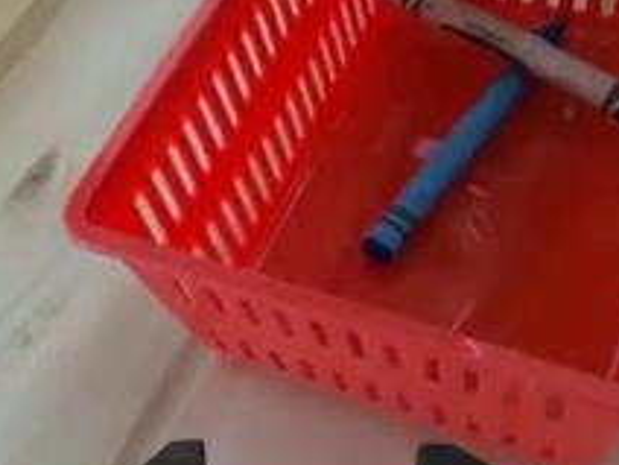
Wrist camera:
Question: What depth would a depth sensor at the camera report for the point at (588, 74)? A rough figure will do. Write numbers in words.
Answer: Twenty-three centimetres.

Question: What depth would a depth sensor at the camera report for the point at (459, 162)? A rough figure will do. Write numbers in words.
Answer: Twenty-three centimetres.

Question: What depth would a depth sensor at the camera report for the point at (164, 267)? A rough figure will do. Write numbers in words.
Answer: Sixteen centimetres.

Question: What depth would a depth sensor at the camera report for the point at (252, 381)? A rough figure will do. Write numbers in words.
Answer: Twenty-one centimetres.

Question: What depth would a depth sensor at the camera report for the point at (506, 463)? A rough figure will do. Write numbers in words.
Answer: Nineteen centimetres.

